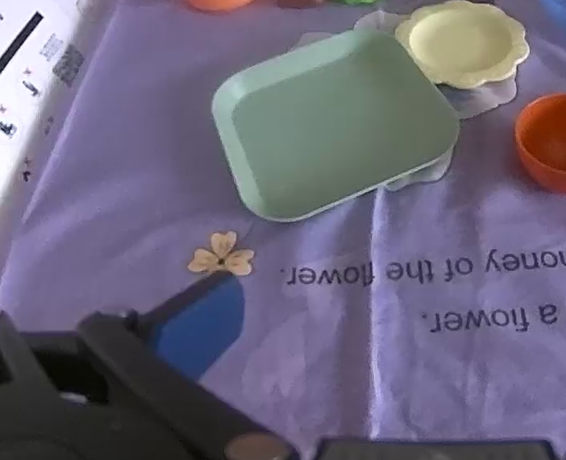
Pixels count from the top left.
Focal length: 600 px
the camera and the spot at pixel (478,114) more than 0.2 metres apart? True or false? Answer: True.
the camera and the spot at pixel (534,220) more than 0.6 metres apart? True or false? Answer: False.
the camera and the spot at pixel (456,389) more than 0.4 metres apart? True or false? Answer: False.
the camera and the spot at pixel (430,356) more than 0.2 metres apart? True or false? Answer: True.
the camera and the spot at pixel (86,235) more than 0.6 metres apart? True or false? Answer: False.
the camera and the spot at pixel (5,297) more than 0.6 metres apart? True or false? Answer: False.
